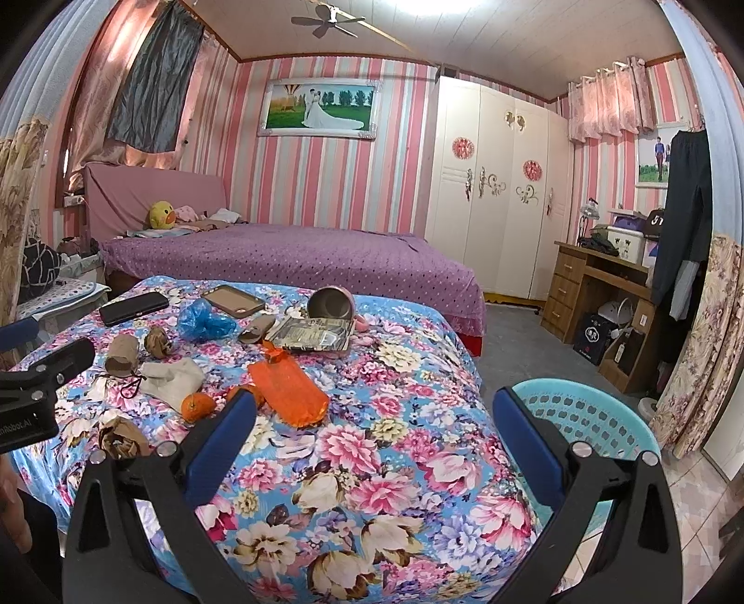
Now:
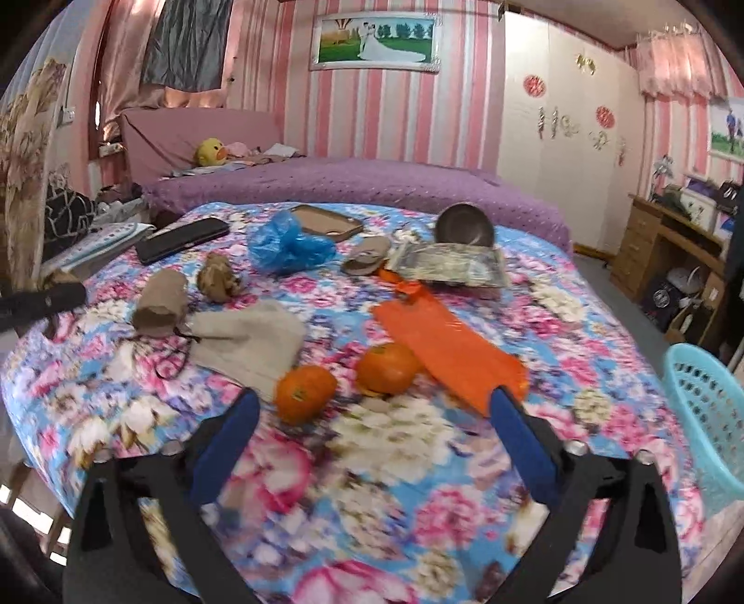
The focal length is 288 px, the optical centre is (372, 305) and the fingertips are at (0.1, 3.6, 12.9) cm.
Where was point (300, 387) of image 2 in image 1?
[192, 403]
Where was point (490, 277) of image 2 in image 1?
[334, 343]
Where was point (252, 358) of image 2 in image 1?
[174, 391]
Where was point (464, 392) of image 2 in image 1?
[285, 414]
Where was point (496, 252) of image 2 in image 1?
[352, 323]
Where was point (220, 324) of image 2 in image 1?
[158, 370]
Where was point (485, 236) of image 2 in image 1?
[350, 310]
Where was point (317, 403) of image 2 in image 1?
[201, 412]
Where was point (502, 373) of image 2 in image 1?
[315, 405]
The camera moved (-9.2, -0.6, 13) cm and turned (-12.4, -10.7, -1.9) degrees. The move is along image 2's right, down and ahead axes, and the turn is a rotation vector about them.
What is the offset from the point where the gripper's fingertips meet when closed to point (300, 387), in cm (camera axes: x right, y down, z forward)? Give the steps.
In image 1: (192, 403)
Lens distortion: too large to triangulate
Depth by eye ≈ 13.8 cm
Right of the camera ≈ -3.7 cm
Down from the camera ≈ 4.2 cm
Offset = (right, down, depth) − fingertips = (-3.7, 4.2, 13.8) − (0.1, 3.6, 12.9) = (-3.8, 0.6, 0.9) cm
Would the fingertips close on that exact spot? maybe
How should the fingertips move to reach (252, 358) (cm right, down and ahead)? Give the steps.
In image 1: (174, 391)
Lens distortion: too large to triangulate
Depth by eye ≈ 17.0 cm
Right of the camera ≈ -7.7 cm
Down from the camera ≈ 3.4 cm
Offset = (right, down, depth) − fingertips = (-7.7, 3.4, 17.0) − (0.1, 3.6, 12.9) = (-7.8, -0.2, 4.1) cm
Would the fingertips close on that exact spot? no
